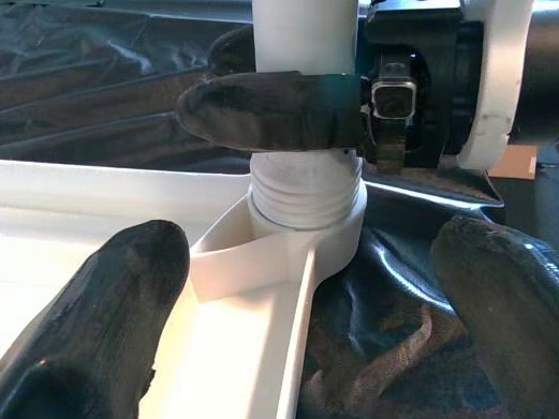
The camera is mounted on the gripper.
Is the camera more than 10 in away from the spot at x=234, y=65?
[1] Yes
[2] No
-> 2
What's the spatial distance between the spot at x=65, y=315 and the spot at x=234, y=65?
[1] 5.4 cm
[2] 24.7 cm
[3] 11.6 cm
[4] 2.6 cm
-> 3
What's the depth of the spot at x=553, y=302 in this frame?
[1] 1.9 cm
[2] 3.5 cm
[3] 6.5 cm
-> 3
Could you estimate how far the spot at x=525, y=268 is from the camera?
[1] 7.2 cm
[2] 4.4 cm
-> 1
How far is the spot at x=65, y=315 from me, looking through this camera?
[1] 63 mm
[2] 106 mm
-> 1
